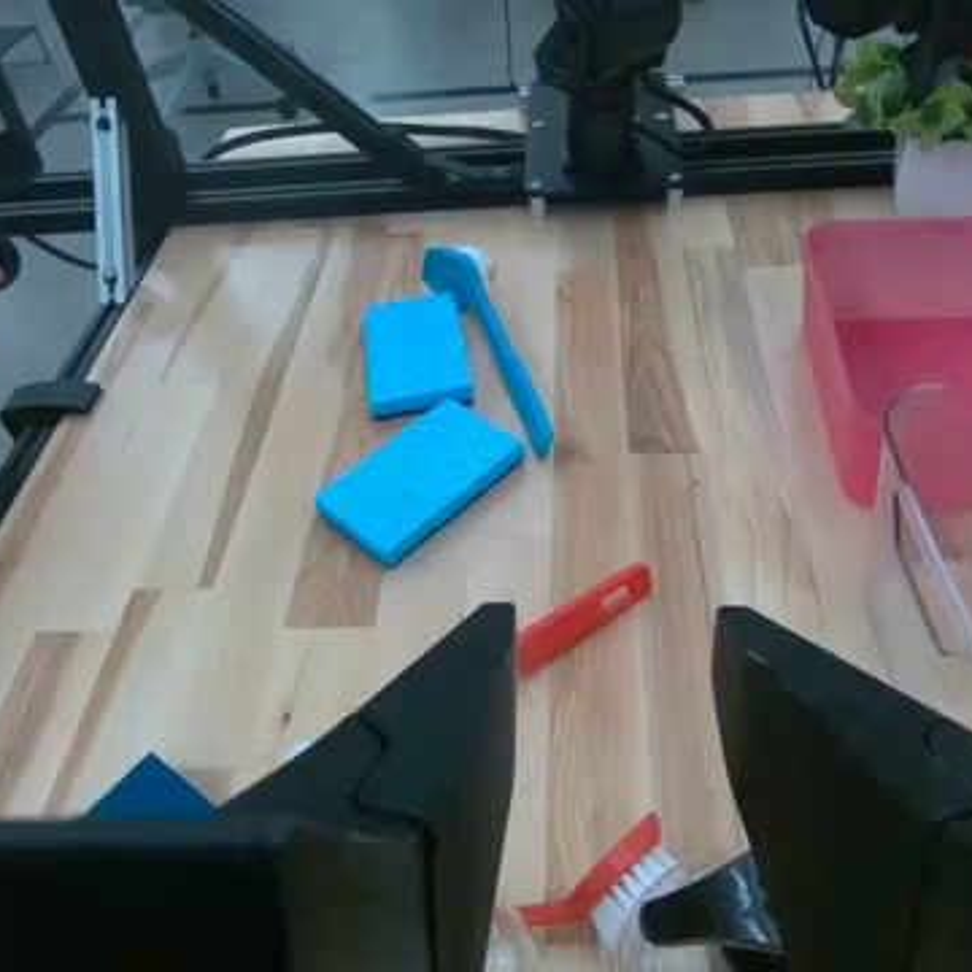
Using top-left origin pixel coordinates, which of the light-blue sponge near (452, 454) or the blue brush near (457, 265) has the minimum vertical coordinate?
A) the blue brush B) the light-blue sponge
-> A) the blue brush
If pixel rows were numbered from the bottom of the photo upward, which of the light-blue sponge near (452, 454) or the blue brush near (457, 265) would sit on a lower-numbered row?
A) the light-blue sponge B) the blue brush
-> A) the light-blue sponge
